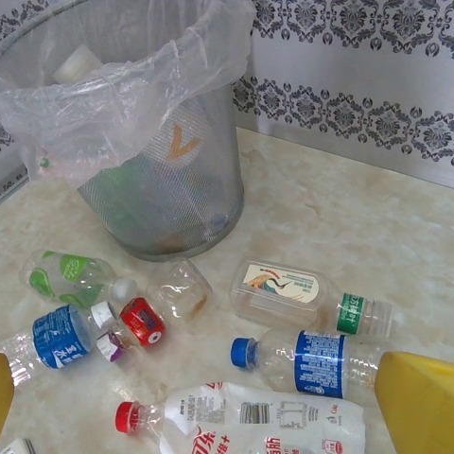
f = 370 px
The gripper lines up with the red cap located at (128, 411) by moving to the left.
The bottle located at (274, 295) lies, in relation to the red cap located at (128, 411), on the right side of it in the image.
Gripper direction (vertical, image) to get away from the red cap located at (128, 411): up.
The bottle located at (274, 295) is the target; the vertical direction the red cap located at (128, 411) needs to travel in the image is up.
